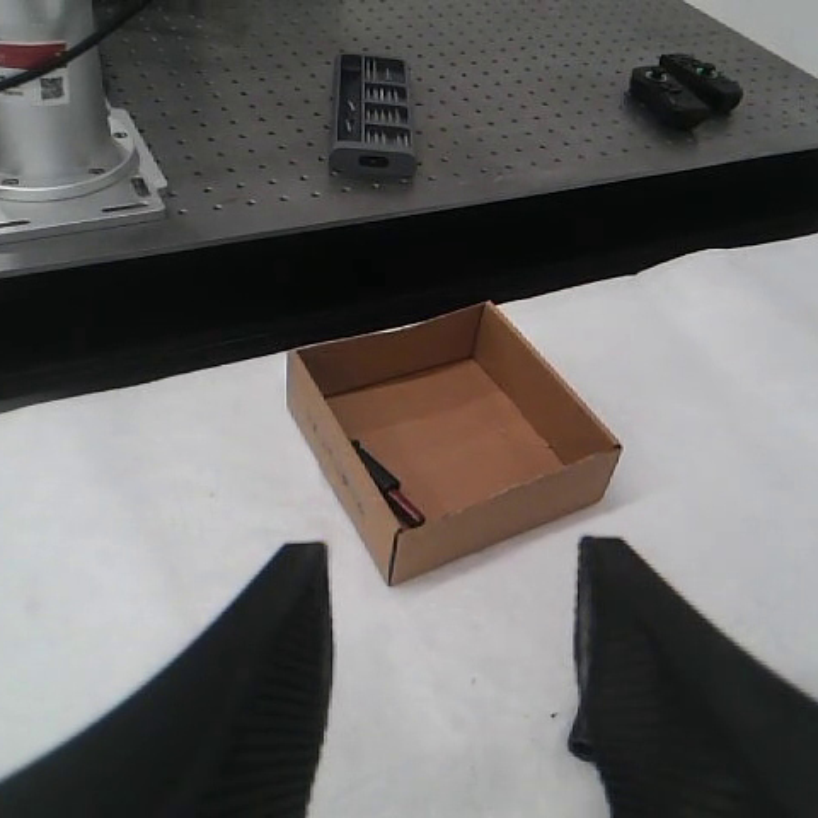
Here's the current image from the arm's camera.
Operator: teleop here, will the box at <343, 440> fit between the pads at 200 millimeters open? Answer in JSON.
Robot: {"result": true}
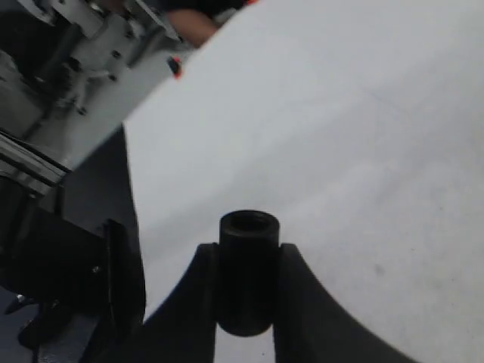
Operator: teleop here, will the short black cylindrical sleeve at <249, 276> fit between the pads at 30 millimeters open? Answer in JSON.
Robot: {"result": true}
